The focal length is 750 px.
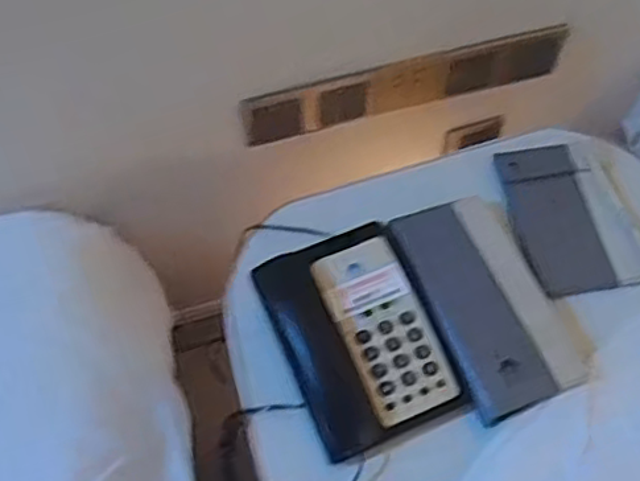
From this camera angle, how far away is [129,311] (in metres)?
0.909

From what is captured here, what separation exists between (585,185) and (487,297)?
0.662 feet

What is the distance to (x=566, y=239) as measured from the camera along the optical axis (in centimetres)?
84.6

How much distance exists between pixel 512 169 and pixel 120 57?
20.17 inches

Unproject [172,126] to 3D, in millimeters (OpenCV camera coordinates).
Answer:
(-200, -155, 1009)

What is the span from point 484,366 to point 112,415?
16.53 inches

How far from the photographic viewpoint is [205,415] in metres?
1.137

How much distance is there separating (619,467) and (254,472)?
351 millimetres

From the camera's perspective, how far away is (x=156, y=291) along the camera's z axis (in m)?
1.090

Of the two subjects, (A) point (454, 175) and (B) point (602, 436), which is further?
(A) point (454, 175)

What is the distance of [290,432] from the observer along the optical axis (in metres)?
0.731

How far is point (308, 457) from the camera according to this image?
718mm

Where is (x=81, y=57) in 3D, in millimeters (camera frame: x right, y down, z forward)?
(-300, -229, 934)

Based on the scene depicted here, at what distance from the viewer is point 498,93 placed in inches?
43.57

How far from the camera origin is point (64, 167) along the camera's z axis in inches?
37.34

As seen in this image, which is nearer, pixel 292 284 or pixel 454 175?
pixel 292 284

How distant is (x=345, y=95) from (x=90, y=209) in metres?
0.367

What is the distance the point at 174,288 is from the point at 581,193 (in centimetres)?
61.6

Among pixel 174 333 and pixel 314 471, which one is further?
pixel 174 333

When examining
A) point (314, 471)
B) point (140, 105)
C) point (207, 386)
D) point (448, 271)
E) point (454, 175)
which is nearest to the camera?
point (314, 471)

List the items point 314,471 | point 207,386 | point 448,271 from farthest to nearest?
point 207,386 → point 448,271 → point 314,471

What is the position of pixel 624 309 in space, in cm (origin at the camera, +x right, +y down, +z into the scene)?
(32.2, 7.3, 78.9)

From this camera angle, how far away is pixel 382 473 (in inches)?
27.95
